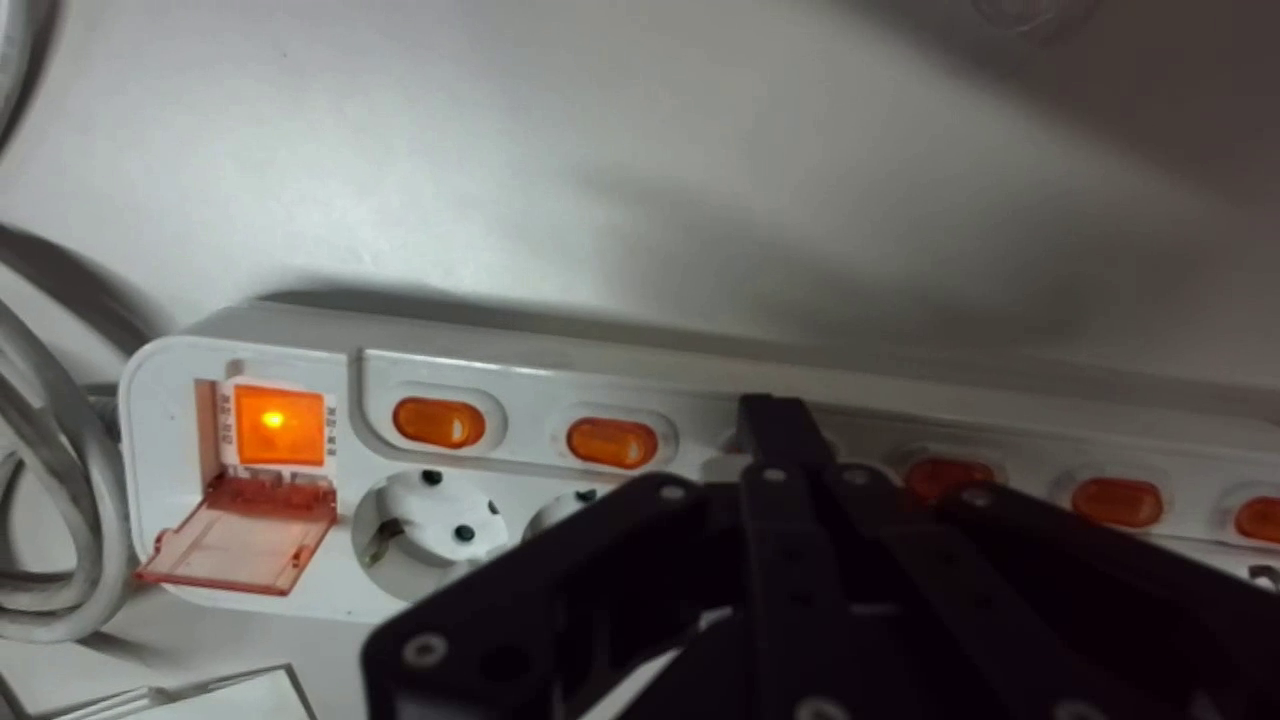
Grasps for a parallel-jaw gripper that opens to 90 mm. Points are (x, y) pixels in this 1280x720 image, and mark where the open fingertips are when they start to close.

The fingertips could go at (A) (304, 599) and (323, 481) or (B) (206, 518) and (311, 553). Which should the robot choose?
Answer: A

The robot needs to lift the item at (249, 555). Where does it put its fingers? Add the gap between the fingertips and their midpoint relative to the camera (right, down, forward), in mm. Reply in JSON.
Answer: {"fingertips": [[243, 602], [270, 465]], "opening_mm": 38, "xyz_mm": [-94, 42, 178]}

